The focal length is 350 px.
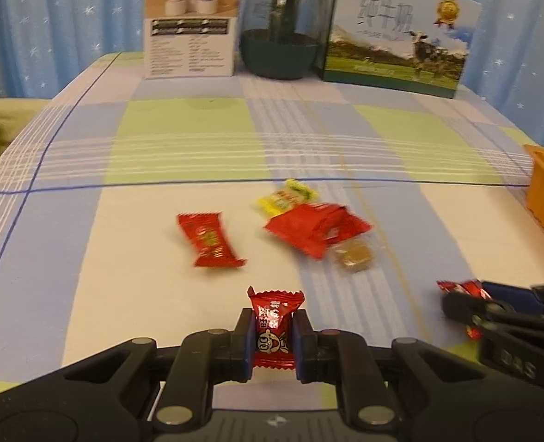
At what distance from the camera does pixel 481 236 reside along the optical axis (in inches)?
11.01

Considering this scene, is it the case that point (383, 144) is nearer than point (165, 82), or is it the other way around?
point (383, 144)

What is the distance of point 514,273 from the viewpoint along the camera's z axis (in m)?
0.25

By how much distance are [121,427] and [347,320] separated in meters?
0.17

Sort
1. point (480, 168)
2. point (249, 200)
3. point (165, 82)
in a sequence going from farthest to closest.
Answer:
1. point (165, 82)
2. point (480, 168)
3. point (249, 200)

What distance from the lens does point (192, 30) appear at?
1.398ft

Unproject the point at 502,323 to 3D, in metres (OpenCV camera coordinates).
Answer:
(0.108, 0.047, 0.130)

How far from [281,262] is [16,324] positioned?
0.607 feet

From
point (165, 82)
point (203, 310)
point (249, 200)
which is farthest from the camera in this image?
point (165, 82)

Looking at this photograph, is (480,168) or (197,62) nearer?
(480,168)

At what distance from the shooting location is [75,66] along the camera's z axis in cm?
84.6

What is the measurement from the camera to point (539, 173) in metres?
0.29

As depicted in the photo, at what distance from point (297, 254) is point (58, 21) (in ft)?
3.40

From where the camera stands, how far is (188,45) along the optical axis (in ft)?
1.44

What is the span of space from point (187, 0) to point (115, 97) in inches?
6.55

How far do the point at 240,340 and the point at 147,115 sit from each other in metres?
0.34

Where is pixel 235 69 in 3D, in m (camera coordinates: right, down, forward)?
(-0.058, -0.238, 0.505)

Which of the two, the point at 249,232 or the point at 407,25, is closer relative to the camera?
the point at 249,232

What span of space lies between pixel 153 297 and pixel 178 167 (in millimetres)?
138

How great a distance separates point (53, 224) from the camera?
233mm

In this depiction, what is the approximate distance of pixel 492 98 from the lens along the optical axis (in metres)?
0.73

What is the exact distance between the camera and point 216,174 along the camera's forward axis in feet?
0.97

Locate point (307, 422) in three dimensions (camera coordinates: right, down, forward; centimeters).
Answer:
(0.7, 3.8, 5.7)
